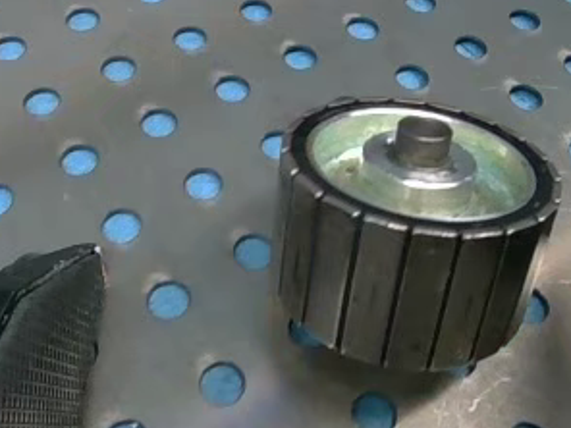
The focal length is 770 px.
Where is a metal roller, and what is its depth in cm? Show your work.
Pixel: (419, 209)
Opposite edges: (280, 207), (537, 263)
Apparent size = sqrt((537 - 280)^2 + (263 - 207)^2) = 263 px
True size: about 3.4 cm
Distance = focal length * true size / apparent size = 770 * 3.4 / 263 = 10.0 cm
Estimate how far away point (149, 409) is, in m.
0.10
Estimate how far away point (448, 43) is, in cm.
15.4
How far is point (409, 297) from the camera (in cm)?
9.3
